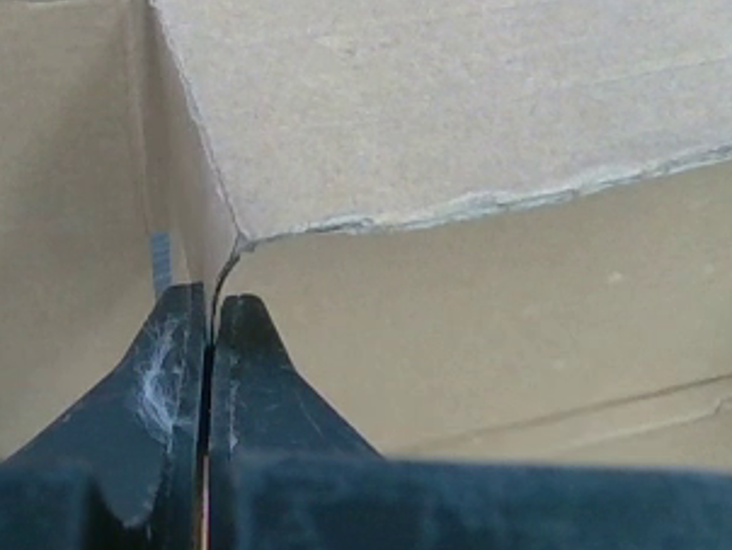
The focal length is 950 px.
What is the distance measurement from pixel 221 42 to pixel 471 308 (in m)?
0.113

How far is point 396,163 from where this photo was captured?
11.9 cm

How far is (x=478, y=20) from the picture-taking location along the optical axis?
136 mm

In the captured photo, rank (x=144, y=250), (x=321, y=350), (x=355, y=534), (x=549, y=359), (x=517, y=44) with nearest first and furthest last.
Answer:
(x=355, y=534) < (x=517, y=44) < (x=144, y=250) < (x=321, y=350) < (x=549, y=359)

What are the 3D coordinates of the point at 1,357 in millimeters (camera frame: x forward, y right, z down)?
(202, -80, 18)

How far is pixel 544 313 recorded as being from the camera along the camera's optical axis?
237 millimetres

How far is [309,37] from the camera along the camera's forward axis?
0.132 meters

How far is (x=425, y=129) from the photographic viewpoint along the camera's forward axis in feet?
0.404

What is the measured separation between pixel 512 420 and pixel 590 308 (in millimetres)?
56

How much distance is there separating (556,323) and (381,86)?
0.127 metres

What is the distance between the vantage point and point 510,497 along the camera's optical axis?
0.118 feet

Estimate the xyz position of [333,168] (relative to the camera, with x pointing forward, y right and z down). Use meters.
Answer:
(0.118, -0.004, -0.013)

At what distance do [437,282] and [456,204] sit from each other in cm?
9.7

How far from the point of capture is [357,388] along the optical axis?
0.795 feet

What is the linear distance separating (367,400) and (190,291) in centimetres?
11.7

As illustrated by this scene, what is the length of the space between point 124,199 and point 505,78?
0.258ft

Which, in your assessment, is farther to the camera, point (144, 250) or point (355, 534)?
point (144, 250)

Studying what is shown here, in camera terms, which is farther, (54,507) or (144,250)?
(144,250)

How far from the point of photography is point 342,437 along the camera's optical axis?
0.305 feet

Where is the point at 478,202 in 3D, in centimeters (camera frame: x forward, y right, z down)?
(11.7, 1.3, -0.9)

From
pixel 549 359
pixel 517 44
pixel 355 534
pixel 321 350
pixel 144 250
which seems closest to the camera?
pixel 355 534

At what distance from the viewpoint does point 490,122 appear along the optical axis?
125 mm
